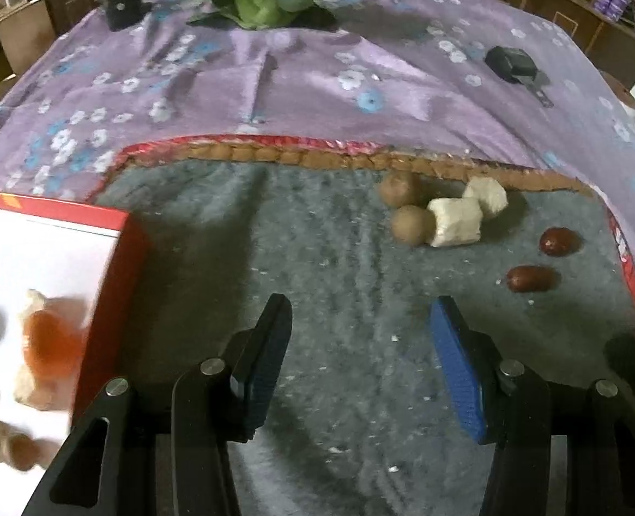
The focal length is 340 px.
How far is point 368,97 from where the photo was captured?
24.2 cm

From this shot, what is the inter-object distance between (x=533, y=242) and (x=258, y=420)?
0.643 ft

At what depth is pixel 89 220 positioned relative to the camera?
0.17 metres

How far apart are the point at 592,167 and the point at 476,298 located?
0.21 meters

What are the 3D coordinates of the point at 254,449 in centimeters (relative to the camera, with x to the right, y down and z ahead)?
(-3.1, 8.8, 13.5)

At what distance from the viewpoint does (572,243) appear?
7.17 inches

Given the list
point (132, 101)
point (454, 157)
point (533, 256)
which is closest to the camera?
point (533, 256)

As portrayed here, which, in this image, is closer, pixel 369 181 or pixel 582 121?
pixel 369 181

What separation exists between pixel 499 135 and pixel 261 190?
0.18 meters

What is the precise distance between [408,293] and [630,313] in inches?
6.85

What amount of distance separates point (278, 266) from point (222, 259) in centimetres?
3.1

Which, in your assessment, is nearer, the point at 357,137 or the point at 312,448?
the point at 312,448

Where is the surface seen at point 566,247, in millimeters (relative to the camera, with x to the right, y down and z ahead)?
(162, -3, 176)

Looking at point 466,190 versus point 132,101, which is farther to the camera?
point 132,101

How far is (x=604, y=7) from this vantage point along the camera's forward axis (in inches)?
25.92

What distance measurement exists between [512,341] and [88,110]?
1.275 feet

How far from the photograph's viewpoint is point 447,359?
0.10m

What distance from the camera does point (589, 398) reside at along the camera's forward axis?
0.06m

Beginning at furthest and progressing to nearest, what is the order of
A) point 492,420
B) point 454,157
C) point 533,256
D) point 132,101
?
point 132,101, point 454,157, point 533,256, point 492,420

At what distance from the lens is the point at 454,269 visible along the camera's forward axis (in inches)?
7.09

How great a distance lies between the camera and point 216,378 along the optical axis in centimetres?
7.8

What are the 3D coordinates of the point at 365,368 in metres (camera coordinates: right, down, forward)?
(0.022, 0.054, 0.156)

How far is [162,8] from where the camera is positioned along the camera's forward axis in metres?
0.34
